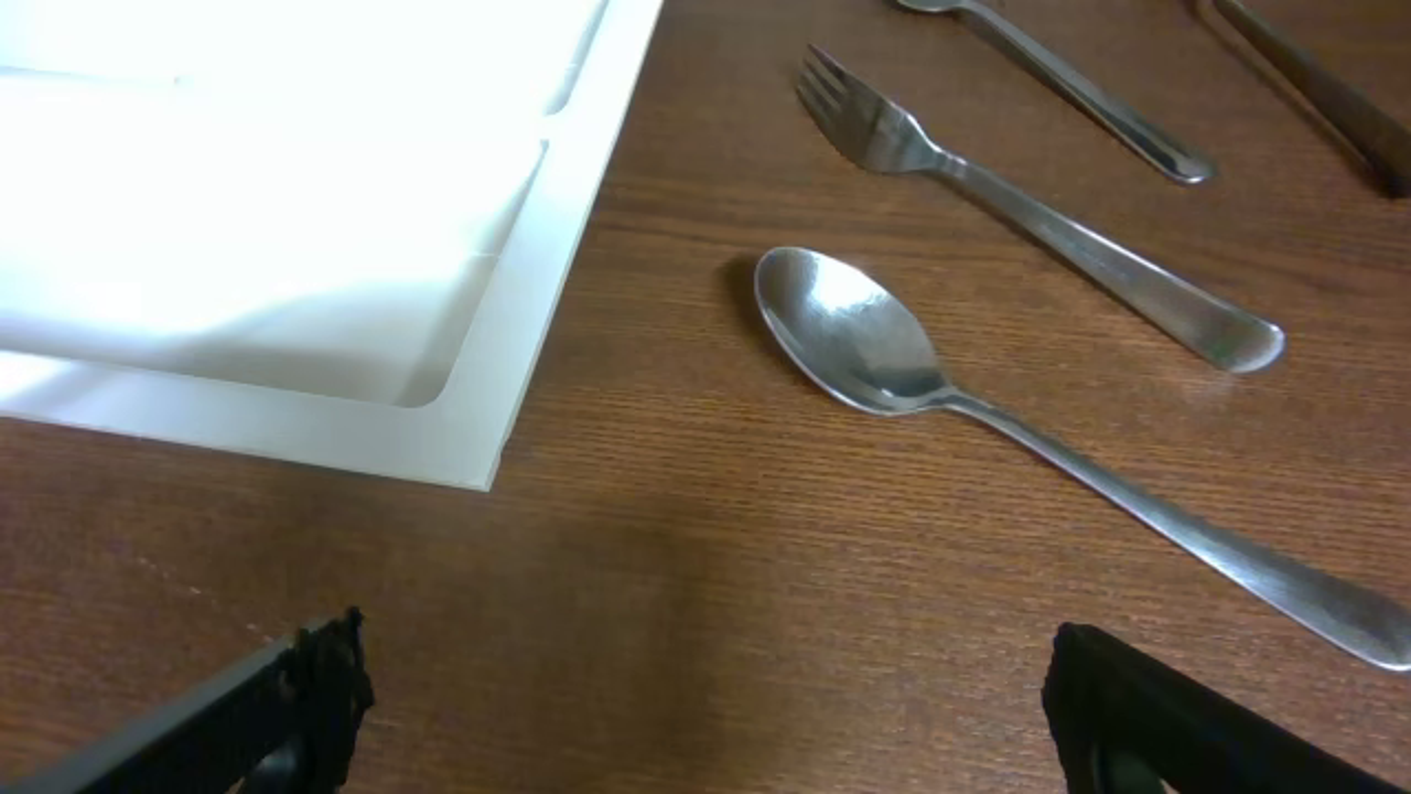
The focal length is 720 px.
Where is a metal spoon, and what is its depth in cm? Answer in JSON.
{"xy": [1178, 162], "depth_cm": 26.5}
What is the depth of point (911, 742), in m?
0.169
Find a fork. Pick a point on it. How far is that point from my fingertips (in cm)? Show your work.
Where the fingertips would meet: at (697, 657), depth ≈ 9.5 cm
Fork: at (869, 129), depth ≈ 26.9 cm
Ahead = object depth - fingertip depth = 26.9 - 9.5 = 17.4 cm
Right of the fingertips ≈ 6.5 cm
Down from the fingertips ≈ -13.5 cm
Total distance = √(ahead² + right² + down²) = √(17.4² + 6.5² + (-13.5)²) = 23.0 cm
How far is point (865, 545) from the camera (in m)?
0.194
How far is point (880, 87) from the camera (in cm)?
29.5
